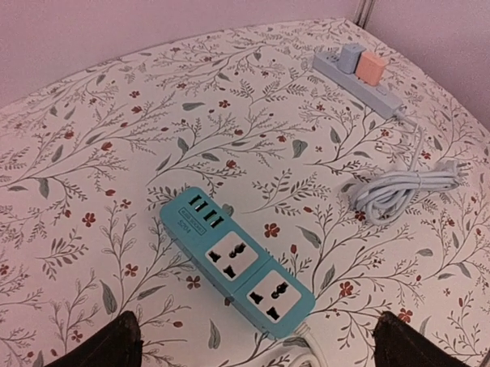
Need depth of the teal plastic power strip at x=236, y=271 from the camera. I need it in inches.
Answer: 8.7 inches.
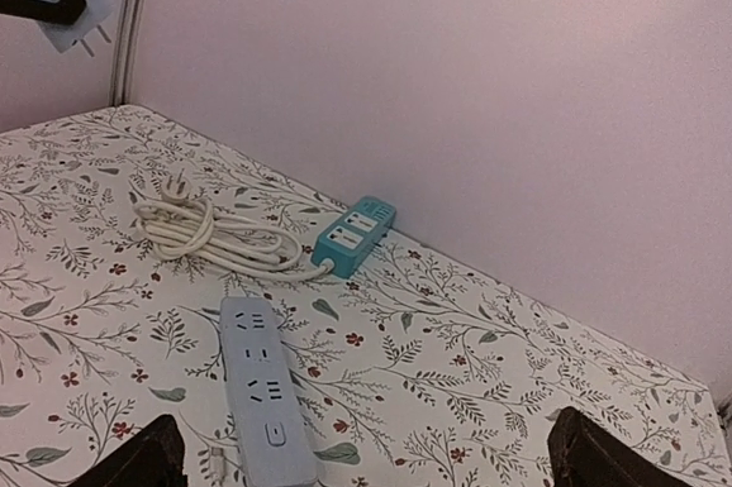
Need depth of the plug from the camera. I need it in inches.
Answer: 7.2 inches.
